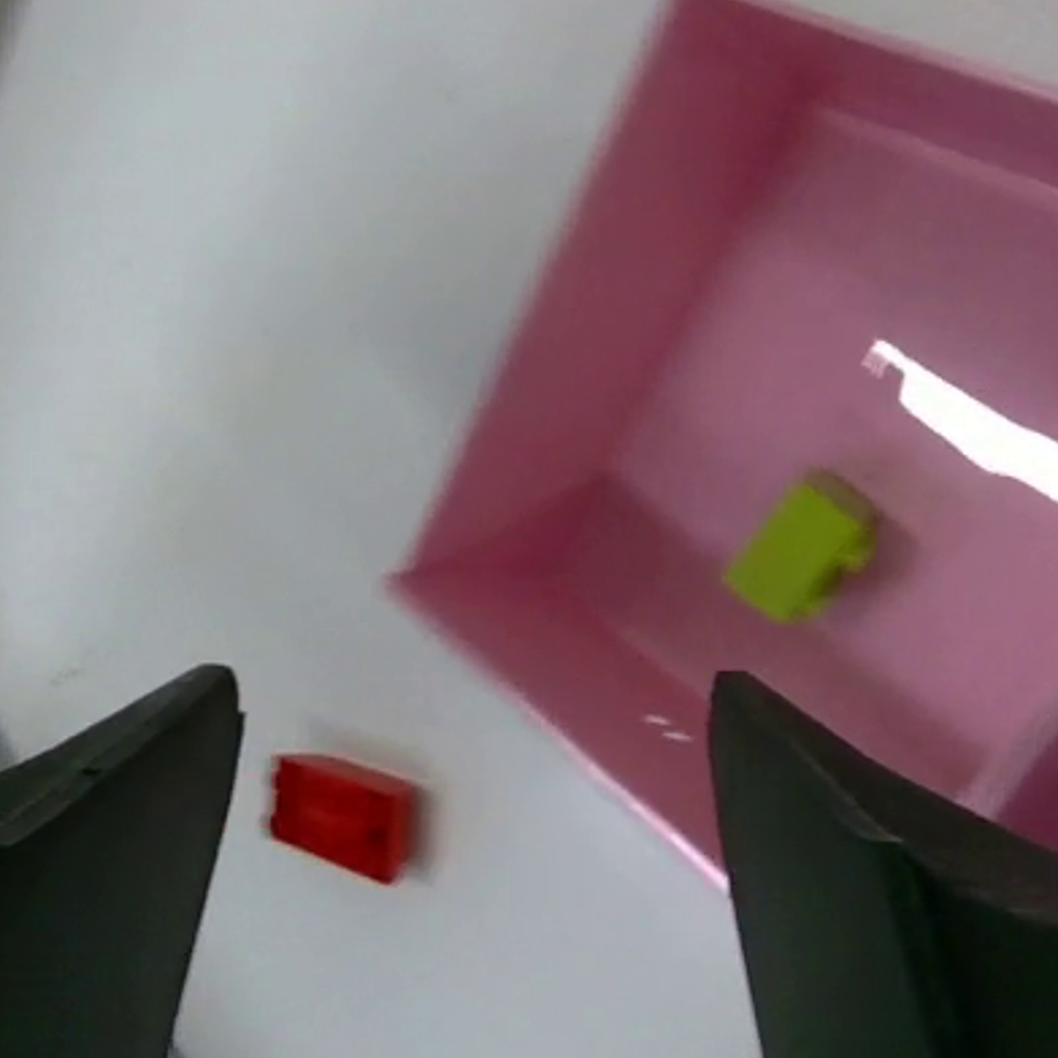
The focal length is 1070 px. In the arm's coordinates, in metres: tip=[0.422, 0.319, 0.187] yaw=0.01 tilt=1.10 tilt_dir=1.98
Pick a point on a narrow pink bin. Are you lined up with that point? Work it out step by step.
Narrow pink bin: pixel (1048, 317)
Going straight down, the gripper lands at: (869, 676)
Gap right in the image ≈ 0.047 m
Gap up in the image ≈ 0.086 m
Image right, in the arm's axes = (cos(yaw), sin(yaw)) = (cos(0.01), sin(0.01)) = (1.000, 0.010)
Image up, in the arm's axes = (-sin(yaw), cos(yaw)) = (-0.010, 1.000)
Move = gap right · image right + gap up · image up = 0.047 · (1.000, 0.010) + 0.086 · (-0.010, 1.000) = (0.046, 0.086) m
Target = tip + move = (0.422, 0.319) + (0.046, 0.086) = (0.468, 0.405) m
Distance to move = √(0.046² + 0.086²) = 0.098 m
Lined up (within 0.02 m)? 0.098 ≥ 0.02, so no
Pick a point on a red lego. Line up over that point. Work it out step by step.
Red lego: pixel (345, 813)
Going straight down, the gripper lands at: (869, 676)
Gap right in the image ≈ -0.181 m
Gap up in the image ≈ -0.050 m
Image right, in the arm's axes = (cos(yaw), sin(yaw)) = (cos(0.01), sin(0.01)) = (1.000, 0.010)
Image up, in the arm's axes = (-sin(yaw), cos(yaw)) = (-0.010, 1.000)
Move = gap right · image right + gap up · image up = -0.181 · (1.000, 0.010) + (-0.050) · (-0.010, 1.000) = (-0.180, -0.052) m
Target = tip + move = (0.422, 0.319) + (-0.180, -0.052) = (0.242, 0.267) m
Distance to move = √((-0.180)² + (-0.052)²) = 0.187 m
Lined up before the move (within 0.02 m)? 0.187 ≥ 0.02, so no
